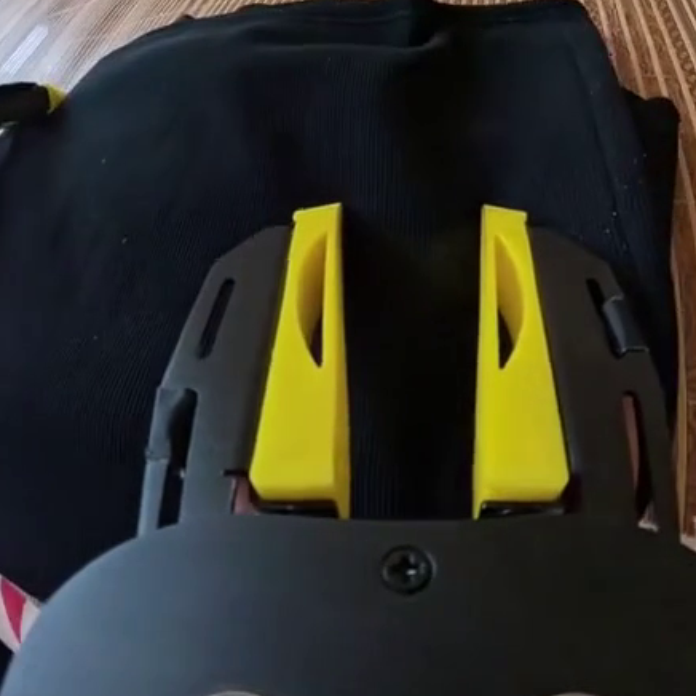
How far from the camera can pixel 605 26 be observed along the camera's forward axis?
0.213 meters

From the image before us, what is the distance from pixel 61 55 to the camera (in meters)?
0.405

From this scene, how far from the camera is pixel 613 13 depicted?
0.701ft

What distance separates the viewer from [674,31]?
19.6 cm
